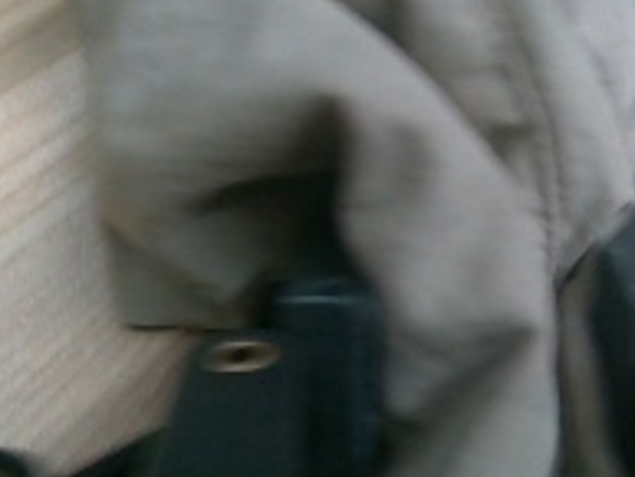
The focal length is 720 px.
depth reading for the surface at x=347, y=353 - 7.6 centimetres
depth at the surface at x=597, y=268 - 8.3 centimetres
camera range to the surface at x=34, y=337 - 10.5 centimetres
